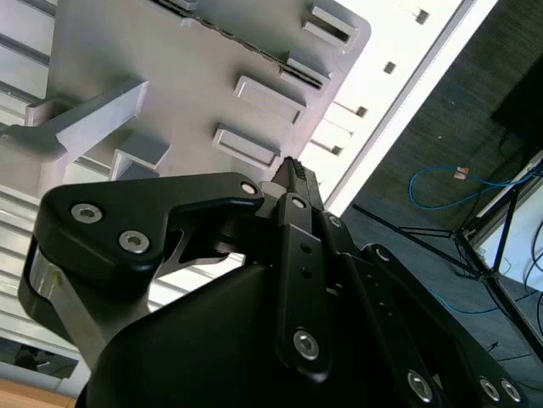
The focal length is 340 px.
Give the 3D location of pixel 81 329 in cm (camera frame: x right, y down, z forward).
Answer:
(-4.1, 2.8, 7.3)

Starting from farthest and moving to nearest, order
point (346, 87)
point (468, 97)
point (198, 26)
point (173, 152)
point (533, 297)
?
1. point (533, 297)
2. point (468, 97)
3. point (173, 152)
4. point (346, 87)
5. point (198, 26)

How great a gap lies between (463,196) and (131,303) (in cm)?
139.5

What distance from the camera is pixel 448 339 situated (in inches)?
3.62

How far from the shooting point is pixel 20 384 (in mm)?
790

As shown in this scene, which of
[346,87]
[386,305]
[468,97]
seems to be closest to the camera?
[386,305]

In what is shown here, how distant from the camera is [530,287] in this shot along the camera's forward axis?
4.727 ft

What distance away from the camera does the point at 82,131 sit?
197 mm

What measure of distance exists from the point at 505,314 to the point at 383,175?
0.561 meters

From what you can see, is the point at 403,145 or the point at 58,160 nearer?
the point at 58,160

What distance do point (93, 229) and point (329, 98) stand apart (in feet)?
0.767

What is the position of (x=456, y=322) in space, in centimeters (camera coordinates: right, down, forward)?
(5.7, 3.7, 10.1)

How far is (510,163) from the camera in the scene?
1171 mm

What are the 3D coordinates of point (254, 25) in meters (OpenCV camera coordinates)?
(-0.011, -0.130, 0.246)

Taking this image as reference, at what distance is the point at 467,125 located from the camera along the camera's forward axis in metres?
1.103

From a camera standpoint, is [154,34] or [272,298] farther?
[154,34]

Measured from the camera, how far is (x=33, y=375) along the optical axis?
0.820m

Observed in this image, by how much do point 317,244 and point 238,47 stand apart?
0.670 feet

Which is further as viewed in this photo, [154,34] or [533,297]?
[533,297]

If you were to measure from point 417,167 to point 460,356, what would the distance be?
3.982 ft

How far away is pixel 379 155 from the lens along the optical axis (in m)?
0.302

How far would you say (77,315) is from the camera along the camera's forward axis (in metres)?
0.073

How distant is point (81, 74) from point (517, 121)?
1269 mm
